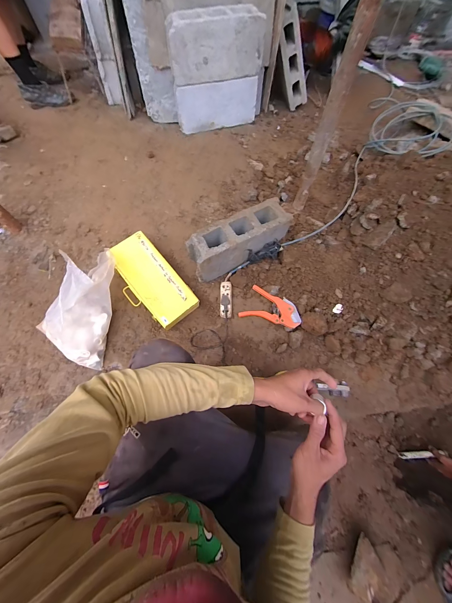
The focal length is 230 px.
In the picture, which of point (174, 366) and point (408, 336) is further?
point (408, 336)

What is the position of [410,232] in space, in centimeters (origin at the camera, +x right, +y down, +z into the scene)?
(60.7, -22.6, 76.9)

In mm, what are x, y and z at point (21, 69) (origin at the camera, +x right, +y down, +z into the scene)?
(-1008, -1140, 1152)

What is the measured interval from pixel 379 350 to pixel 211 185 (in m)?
0.973

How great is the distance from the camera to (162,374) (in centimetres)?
36.4

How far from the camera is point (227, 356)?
864 millimetres

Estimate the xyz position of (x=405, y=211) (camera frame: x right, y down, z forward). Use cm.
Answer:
(59.5, -29.8, 77.5)

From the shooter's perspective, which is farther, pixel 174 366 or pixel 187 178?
pixel 187 178

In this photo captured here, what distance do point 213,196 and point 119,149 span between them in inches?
21.49

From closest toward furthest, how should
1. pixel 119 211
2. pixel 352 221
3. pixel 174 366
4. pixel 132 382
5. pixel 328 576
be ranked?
pixel 132 382 → pixel 174 366 → pixel 328 576 → pixel 352 221 → pixel 119 211

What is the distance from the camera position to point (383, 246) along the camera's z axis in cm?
80.2

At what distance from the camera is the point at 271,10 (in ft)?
3.149

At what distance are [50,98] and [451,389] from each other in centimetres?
225.0

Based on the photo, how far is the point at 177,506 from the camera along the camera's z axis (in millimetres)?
326

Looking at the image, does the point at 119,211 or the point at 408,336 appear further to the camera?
the point at 119,211

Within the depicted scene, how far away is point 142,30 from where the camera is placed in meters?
0.954

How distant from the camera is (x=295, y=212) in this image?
98.1cm

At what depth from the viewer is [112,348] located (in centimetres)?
87.2

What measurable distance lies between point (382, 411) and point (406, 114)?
1212 mm

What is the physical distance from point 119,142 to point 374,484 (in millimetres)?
1774

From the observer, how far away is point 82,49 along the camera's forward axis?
3.688ft

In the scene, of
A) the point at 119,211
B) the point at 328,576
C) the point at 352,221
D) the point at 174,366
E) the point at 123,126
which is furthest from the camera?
the point at 123,126

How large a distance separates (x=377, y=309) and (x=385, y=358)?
180 millimetres
